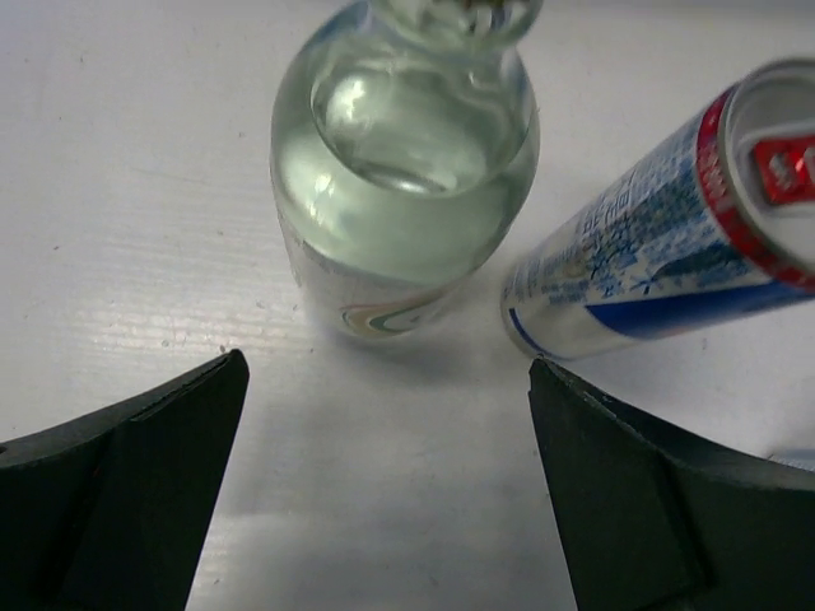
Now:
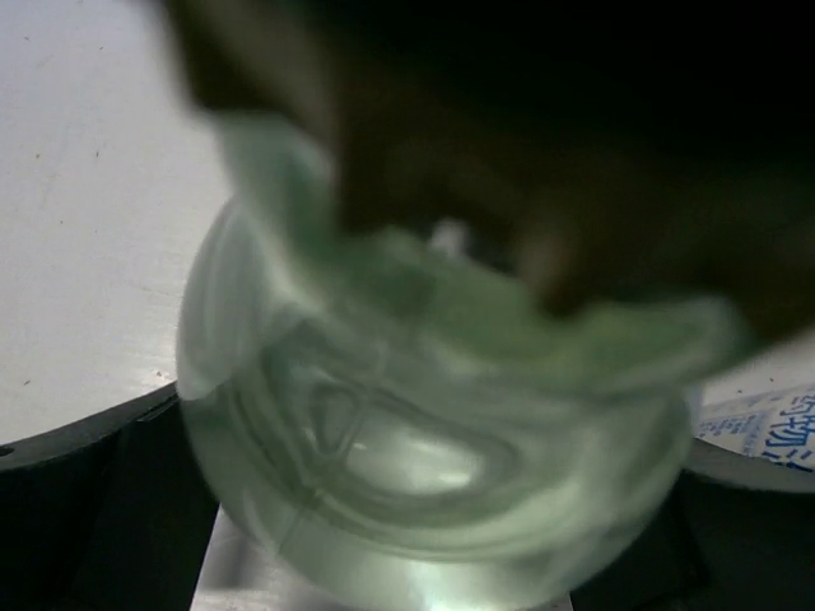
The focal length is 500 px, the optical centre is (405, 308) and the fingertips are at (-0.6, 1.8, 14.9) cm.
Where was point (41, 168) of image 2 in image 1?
[31, 71]
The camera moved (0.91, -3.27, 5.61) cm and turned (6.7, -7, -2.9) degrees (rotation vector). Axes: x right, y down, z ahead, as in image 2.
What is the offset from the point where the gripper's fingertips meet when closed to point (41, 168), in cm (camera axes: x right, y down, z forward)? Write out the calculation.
Same point in image 1: (31, 71)
Lens distortion: small
With the camera's turn undone = (31, 71) rotated by (-6.7, 7, 2.9) degrees = (142, 139)
Shift in x = 142 - 41 = 101 px
Pixels from centre = 142 - 405 = -263 px
Depth = (focal length * move right - pixels from centre * move ahead) / shift = (500 * 0.91 - (-263) * 5.61) / 101 = (455 - (-1475.43)) / 101 = 1930.43 / 101 = 19.1 cm
Right of the camera: about -14.1 cm
Down from the camera: about -5.5 cm
Offset = (right, down, depth) - fingertips = (-14.1, -5.5, 19.1) - (-0.6, 1.8, 14.9) = (-13.5, -7.3, 4.2) cm
Would closing now pinch that exact spot? no
